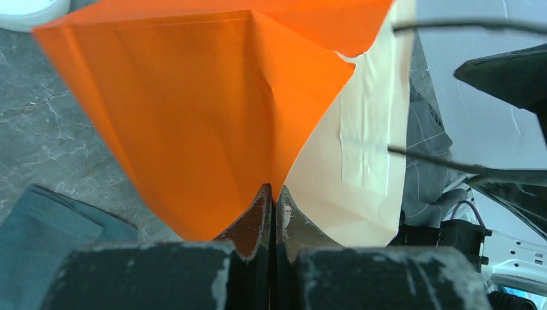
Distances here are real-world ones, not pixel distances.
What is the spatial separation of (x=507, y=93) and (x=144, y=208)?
376 mm

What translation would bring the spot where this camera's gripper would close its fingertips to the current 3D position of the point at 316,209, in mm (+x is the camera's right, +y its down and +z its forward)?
(27, 16, 32)

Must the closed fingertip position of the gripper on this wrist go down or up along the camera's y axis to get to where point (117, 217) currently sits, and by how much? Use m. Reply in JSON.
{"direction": "down", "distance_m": 0.053}

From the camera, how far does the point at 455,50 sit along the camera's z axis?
68.2 centimetres

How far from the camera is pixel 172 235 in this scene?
0.354 metres

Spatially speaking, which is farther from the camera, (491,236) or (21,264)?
(491,236)

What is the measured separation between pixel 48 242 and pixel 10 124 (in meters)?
0.127

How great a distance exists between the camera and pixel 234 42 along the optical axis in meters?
0.119

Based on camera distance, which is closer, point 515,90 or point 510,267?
point 515,90

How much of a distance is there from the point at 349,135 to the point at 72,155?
1.002ft

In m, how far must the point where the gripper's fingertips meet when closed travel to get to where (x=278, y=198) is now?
0.027

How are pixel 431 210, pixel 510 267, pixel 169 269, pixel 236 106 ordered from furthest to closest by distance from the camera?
1. pixel 431 210
2. pixel 510 267
3. pixel 236 106
4. pixel 169 269

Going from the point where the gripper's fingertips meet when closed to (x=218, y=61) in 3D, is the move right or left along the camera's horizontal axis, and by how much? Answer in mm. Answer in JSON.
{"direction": "left", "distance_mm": 24}

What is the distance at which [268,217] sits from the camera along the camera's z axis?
3.97 inches

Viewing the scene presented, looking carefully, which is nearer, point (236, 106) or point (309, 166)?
point (236, 106)

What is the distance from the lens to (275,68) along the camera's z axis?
0.111 metres

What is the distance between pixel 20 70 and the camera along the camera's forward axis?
0.961 feet

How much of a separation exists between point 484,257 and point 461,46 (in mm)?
497

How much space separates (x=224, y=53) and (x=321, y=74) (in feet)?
0.143

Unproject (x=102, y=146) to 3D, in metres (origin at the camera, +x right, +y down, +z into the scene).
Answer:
(-0.205, -0.011, 0.325)

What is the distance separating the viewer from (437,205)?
59.8 cm

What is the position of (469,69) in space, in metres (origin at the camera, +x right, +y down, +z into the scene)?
(0.135, -0.061, 0.194)

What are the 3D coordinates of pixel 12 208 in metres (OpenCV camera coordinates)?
(-0.258, 0.051, 0.269)

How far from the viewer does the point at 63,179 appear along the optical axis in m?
0.302

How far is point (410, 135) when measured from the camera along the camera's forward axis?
0.558m

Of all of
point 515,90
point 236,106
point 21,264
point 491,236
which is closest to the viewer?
point 236,106

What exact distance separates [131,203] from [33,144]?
0.378ft
